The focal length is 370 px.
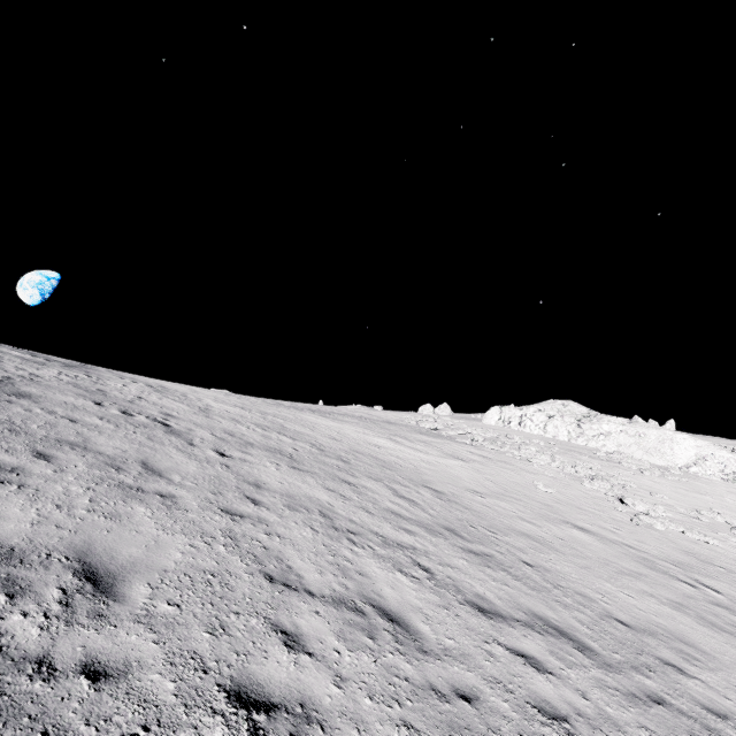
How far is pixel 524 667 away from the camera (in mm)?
5746

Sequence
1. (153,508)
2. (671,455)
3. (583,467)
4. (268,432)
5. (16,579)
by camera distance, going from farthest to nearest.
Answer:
(671,455) → (583,467) → (268,432) → (153,508) → (16,579)

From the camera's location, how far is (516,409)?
140ft

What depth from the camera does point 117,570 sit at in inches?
179

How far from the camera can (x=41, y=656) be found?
125 inches

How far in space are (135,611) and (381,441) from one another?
66.3 ft

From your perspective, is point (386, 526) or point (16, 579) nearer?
point (16, 579)

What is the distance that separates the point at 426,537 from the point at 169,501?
642 cm

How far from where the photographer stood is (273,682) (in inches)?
149

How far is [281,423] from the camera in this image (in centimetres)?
2106

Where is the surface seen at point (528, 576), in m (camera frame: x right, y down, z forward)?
(4.15, 5.40, 9.52)

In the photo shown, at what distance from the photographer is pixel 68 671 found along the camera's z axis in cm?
313

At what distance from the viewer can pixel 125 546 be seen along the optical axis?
5090 millimetres

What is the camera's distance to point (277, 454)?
1349cm

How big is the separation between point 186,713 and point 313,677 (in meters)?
1.38

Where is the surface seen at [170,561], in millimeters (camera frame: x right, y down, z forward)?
(-2745, 2697, 5121)

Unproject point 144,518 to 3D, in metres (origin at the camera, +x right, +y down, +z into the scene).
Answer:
(-3.65, 2.45, 6.01)

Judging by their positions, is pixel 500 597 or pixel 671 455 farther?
pixel 671 455

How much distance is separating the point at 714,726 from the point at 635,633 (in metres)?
2.43

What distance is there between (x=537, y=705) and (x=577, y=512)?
15397mm

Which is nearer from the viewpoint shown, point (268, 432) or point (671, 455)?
point (268, 432)

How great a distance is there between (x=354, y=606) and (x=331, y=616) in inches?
23.1

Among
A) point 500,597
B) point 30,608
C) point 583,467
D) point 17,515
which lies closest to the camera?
point 30,608
